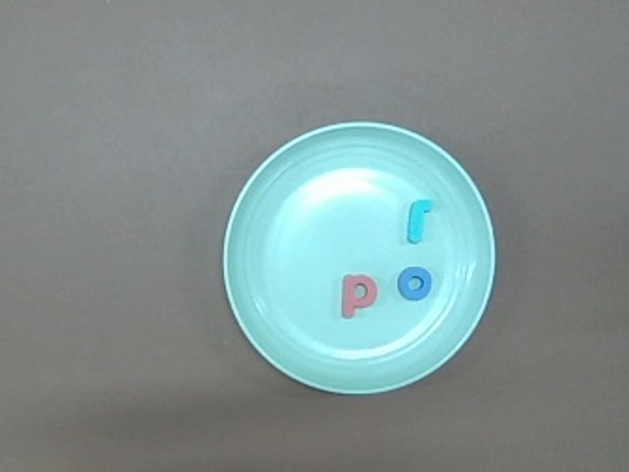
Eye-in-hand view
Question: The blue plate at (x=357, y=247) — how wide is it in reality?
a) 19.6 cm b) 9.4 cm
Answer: a

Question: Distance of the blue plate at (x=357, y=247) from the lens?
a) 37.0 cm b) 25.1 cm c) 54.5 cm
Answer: c

